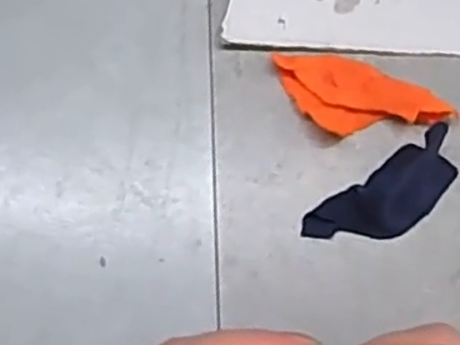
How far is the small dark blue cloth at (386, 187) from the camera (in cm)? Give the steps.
Opposite edges: (300, 234), (448, 132)
Real size: about 6.9 cm
Size in pixels = sqrt((448 - 300)^2 + (234 - 132)^2) = 180 px
Focal length: about 740 px
Distance from the camera = focal length * real size / size in pixels = 740 * 6.9 / 180 = 28.4 cm
